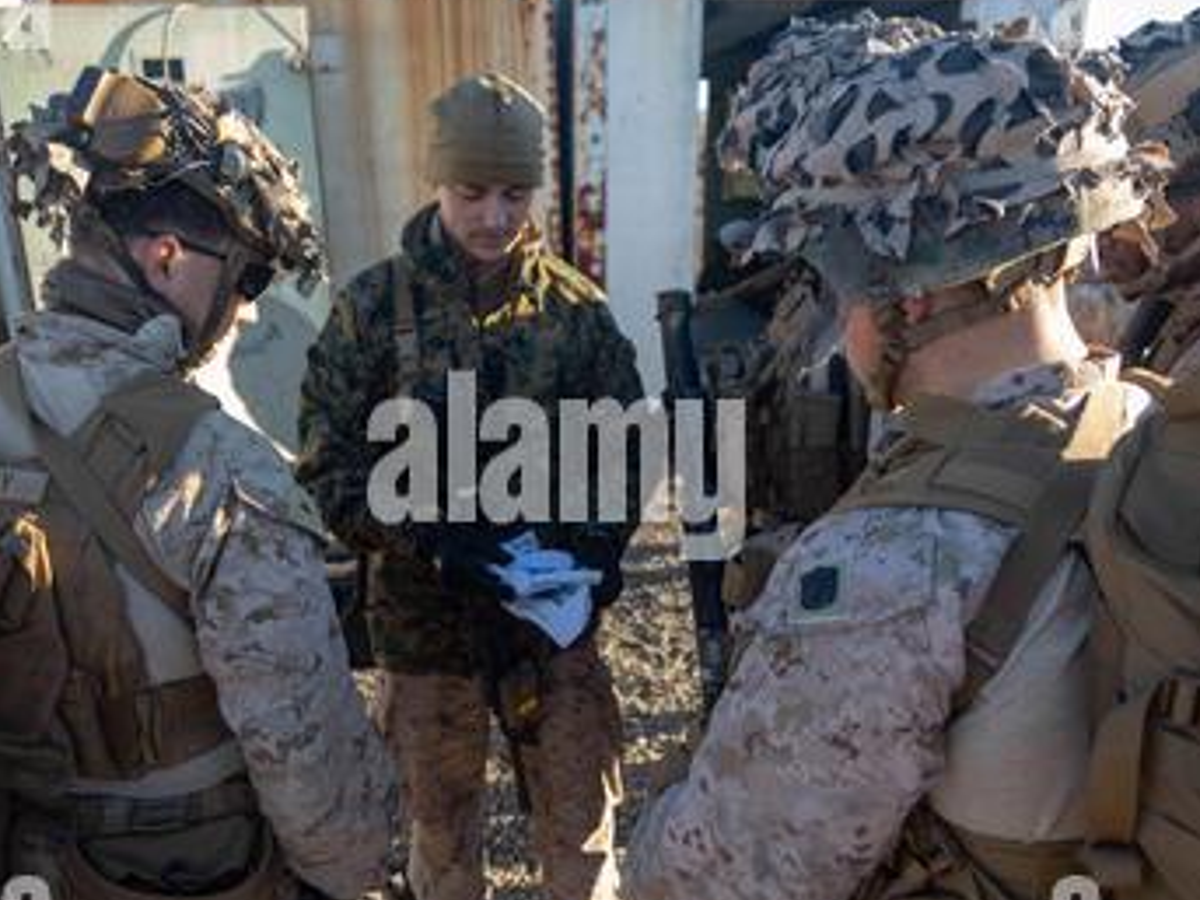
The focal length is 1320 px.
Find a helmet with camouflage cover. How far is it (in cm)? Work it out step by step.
Location: (935, 162)
Opposite edges: (722, 148), (1159, 176)
Size in the image = √((1159 - 722)² + (176 - 148)²) = 438 px
Real size ≈ 34.7 cm
Depth = focal length × real size / size in the image = 1320 × 34.7 / 438 = 104.6 cm
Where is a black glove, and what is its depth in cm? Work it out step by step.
Location: (467, 558)
Opposite edges: (418, 527), (512, 593)
Size in the image = √((512 - 418)² + (593 - 527)²) = 115 px
Real size ≈ 15.4 cm
Depth = focal length × real size / size in the image = 1320 × 15.4 / 115 = 176.8 cm
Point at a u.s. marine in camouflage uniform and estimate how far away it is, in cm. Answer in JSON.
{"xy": [928, 551], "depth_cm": 94.8}
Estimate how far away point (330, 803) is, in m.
1.28
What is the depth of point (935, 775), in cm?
97.4
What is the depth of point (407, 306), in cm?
182.8
